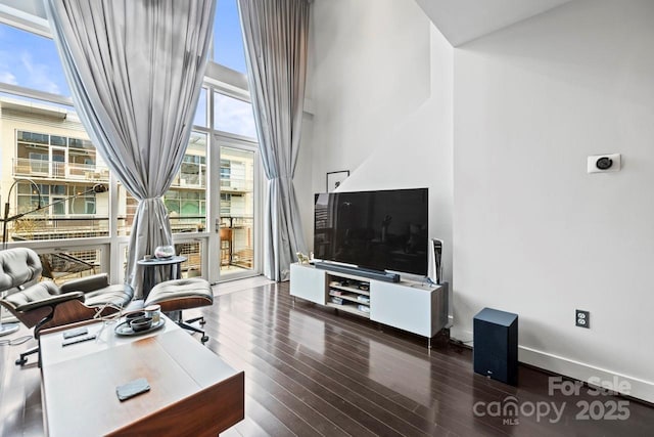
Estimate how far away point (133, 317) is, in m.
1.915
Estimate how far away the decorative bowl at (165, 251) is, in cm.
328.1
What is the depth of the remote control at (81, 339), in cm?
170.0
